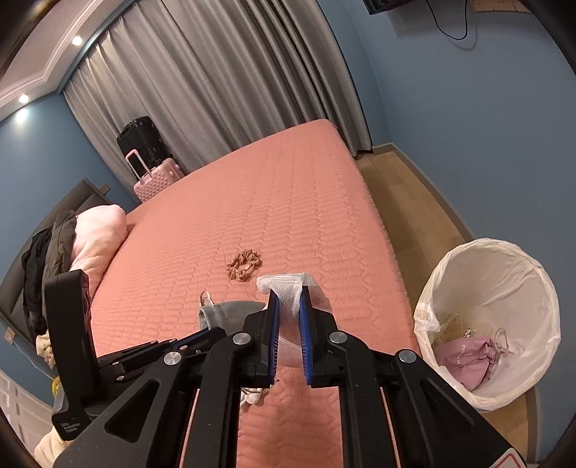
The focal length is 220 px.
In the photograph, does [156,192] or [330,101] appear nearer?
[330,101]

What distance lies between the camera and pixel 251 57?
112.8 centimetres

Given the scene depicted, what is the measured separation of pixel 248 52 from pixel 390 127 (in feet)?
3.81

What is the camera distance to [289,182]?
25.76 inches

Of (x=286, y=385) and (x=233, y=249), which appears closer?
(x=286, y=385)

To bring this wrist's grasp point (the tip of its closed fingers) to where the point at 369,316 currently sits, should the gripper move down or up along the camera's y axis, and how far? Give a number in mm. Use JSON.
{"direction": "down", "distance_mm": 66}

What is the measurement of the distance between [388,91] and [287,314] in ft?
5.02

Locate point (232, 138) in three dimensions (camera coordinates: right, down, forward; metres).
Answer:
(-0.442, -0.818, 1.592)

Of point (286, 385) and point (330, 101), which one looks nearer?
point (286, 385)

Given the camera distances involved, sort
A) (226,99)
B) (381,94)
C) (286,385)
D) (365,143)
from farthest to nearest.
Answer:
(365,143), (226,99), (381,94), (286,385)

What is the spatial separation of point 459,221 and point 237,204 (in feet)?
3.13

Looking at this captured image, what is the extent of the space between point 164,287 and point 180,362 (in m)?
0.57

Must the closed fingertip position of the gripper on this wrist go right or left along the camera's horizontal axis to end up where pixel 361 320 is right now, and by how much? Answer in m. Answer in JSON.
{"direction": "right", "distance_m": 0.100}

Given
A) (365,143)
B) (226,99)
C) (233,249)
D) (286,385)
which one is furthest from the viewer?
(365,143)

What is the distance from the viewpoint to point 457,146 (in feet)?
2.11

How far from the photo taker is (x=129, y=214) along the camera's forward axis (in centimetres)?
161.1

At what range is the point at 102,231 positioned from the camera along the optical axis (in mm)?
946

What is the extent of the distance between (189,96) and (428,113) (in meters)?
1.58

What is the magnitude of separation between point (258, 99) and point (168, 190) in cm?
92.7

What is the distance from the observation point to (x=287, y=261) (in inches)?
16.52

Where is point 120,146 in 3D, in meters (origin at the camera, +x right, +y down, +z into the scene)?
(-1.528, -0.872, 1.483)

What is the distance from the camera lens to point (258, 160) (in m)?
0.93

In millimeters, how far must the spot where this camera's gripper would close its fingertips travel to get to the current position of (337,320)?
197

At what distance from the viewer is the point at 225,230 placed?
599 millimetres

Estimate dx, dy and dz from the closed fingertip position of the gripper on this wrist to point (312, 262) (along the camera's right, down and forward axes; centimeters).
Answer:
(4.2, 0.0, 26.4)

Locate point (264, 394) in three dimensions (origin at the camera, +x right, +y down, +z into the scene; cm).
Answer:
(-3.3, 20.7, 25.5)

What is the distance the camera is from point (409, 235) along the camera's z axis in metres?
0.96
